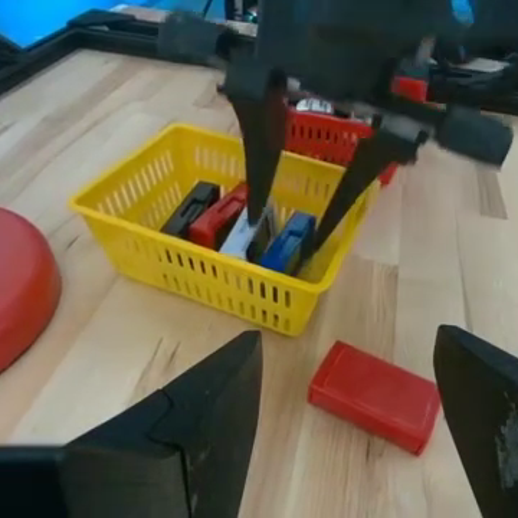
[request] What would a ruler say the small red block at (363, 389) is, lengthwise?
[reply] 61 millimetres.
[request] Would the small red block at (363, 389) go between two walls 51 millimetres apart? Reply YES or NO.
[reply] YES.
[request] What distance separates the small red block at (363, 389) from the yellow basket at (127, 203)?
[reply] 188 millimetres.
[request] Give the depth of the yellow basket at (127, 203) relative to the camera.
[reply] 299 millimetres.
